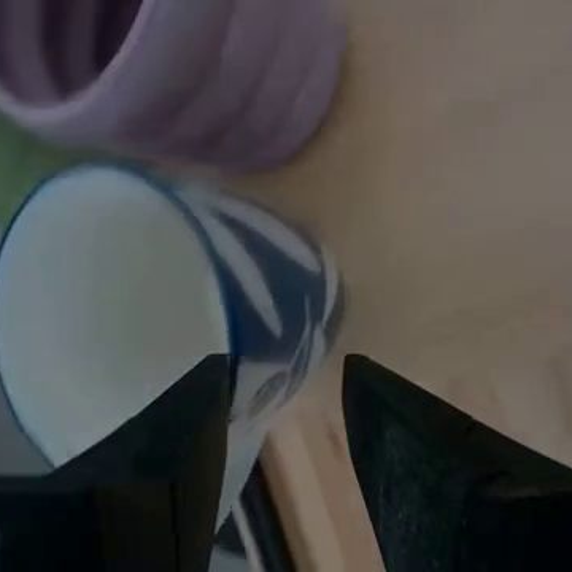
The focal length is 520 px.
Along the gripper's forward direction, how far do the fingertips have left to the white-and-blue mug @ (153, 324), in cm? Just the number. 2.6
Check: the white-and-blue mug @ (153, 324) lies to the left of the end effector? yes
